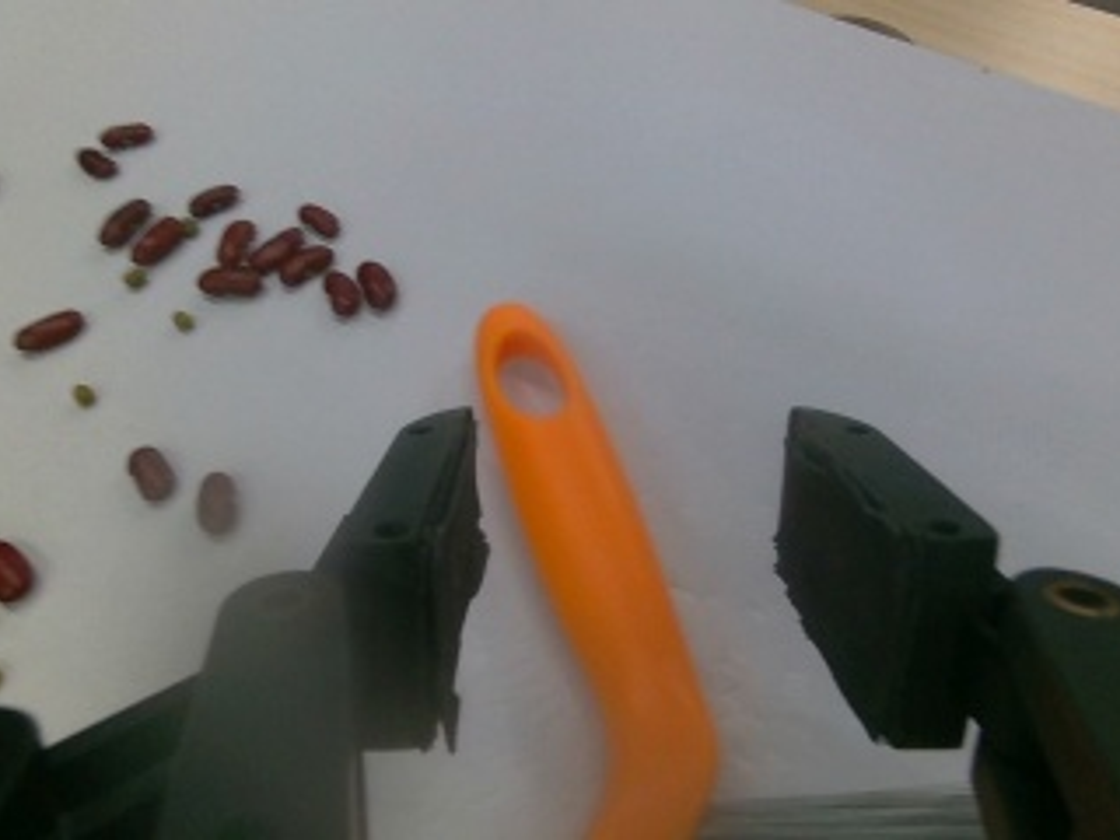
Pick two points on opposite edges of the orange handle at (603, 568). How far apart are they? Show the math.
Actual size ≈ 2.4 cm
Opposite edges: (542, 584), (655, 556)
Apparent size = √((655 − 542)² + (584 − 556)²) = 116 px
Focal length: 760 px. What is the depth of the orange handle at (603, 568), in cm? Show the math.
Distance from the camera = focal length × actual size / apparent size = 760 × 2.4 / 116 = 15.7 cm
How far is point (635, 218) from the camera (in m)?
0.220
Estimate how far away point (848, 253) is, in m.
0.213
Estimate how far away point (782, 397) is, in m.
0.188
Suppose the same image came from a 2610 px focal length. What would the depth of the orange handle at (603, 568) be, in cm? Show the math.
Distance from the camera = focal length × actual size / apparent size = 2610 × 2.4 / 116 = 54.0 cm
